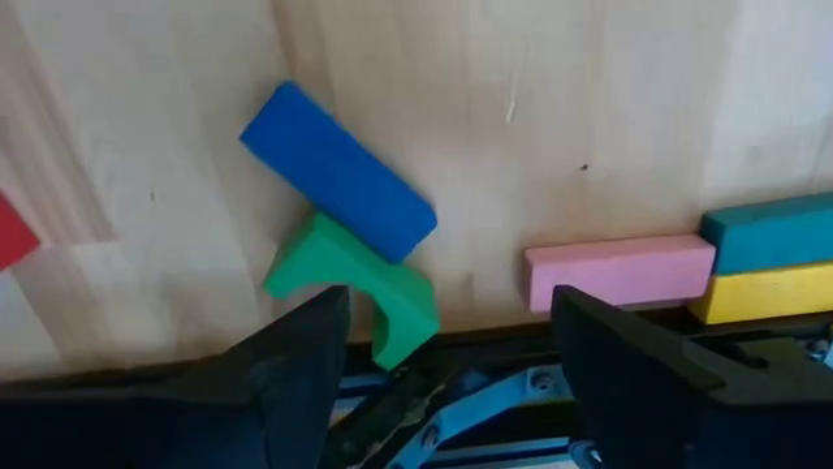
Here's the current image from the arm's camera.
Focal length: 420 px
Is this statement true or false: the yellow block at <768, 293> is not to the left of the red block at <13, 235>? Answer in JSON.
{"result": "true"}
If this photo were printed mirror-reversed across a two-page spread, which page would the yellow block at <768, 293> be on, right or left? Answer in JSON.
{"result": "left"}
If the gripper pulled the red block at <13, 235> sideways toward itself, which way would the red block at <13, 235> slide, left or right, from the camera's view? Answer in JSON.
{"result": "right"}
